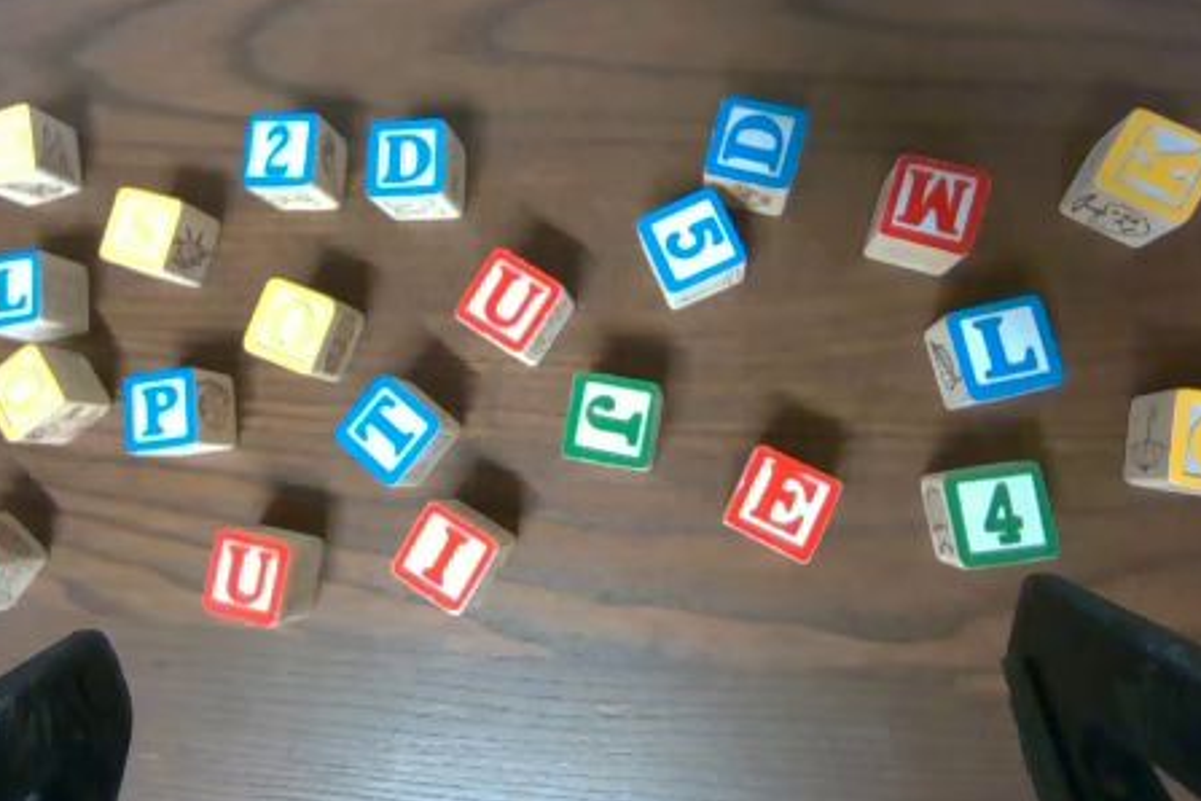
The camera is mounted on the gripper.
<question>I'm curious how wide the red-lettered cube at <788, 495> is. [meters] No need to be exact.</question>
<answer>0.03m</answer>
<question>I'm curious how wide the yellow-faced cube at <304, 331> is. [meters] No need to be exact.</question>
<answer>0.04m</answer>
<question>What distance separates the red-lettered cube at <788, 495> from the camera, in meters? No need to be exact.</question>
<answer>0.29m</answer>
